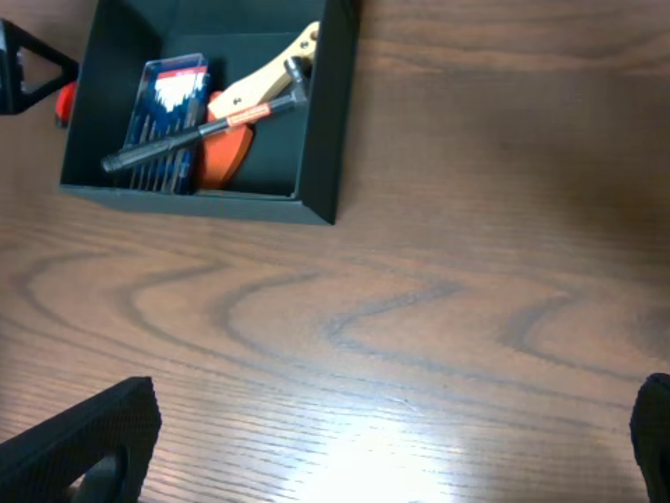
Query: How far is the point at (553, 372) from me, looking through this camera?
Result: 311 mm.
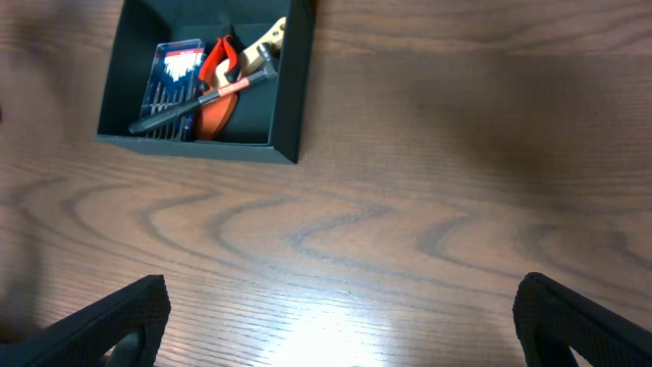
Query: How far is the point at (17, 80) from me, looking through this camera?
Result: 474 mm.
